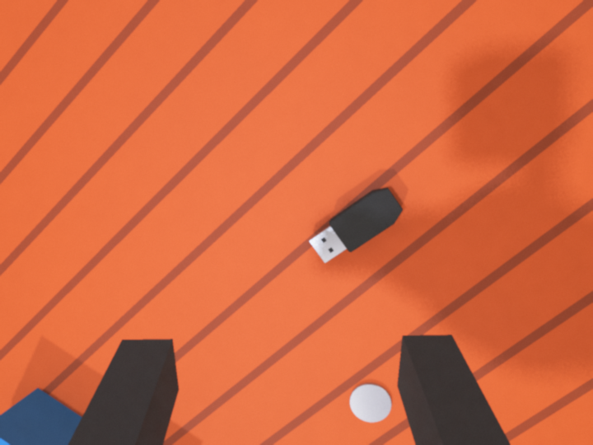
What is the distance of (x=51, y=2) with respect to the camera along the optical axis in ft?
0.69

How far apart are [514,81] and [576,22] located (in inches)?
1.15

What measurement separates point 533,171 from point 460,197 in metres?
0.03

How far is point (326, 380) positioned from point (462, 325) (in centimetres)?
6.6

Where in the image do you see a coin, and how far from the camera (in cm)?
(370, 402), 21.6 cm

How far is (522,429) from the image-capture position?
20.8 centimetres

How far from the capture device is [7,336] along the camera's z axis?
248mm

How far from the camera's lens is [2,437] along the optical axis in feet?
0.71

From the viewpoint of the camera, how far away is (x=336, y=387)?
0.721 ft

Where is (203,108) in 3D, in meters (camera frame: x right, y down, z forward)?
(-0.041, -0.050, 0.208)

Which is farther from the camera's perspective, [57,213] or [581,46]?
[57,213]

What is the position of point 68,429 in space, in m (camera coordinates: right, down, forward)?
(-0.115, 0.104, 0.237)

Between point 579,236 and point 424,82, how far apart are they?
0.09 m

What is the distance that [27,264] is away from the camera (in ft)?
0.78

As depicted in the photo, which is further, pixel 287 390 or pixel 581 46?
pixel 287 390

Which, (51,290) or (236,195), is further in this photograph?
(51,290)

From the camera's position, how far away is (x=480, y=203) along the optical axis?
0.19 metres

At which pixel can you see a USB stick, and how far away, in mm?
(357, 224), 194 mm

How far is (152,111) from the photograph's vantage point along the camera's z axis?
0.21 meters
